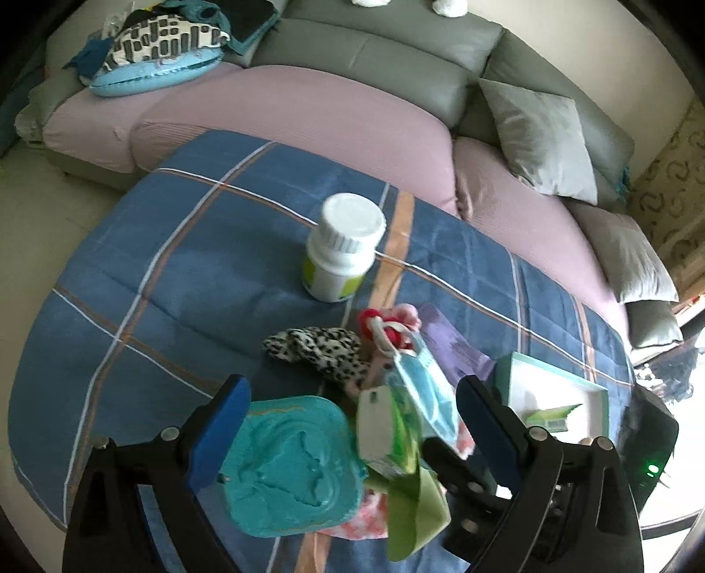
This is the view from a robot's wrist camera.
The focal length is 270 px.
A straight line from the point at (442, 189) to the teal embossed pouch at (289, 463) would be 0.498 m long.
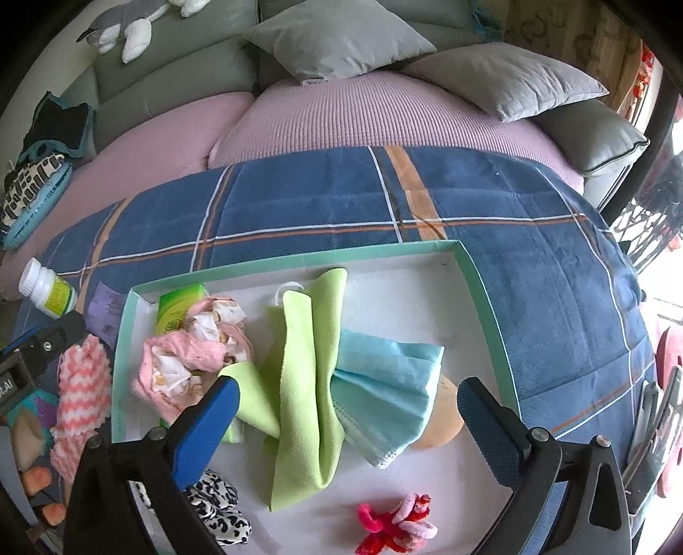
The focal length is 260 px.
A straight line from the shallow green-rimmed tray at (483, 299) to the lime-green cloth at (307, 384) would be 0.130 m long.
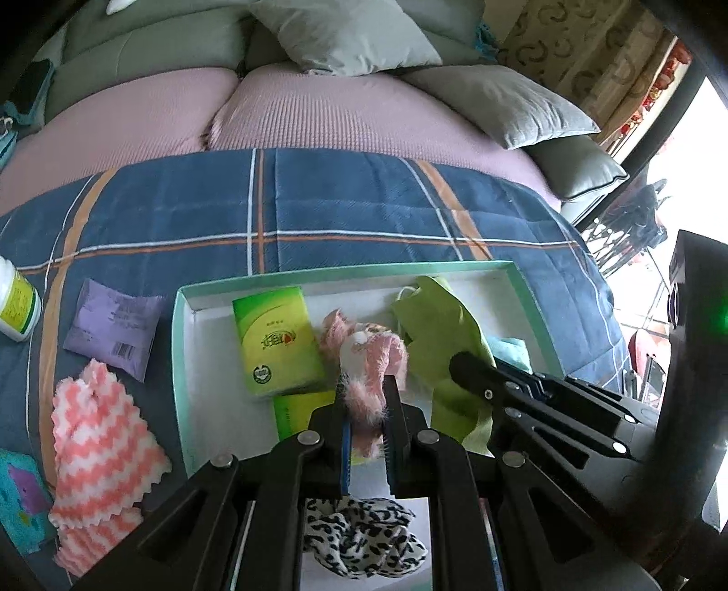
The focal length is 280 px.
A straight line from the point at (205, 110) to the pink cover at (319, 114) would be 0.229 m long.
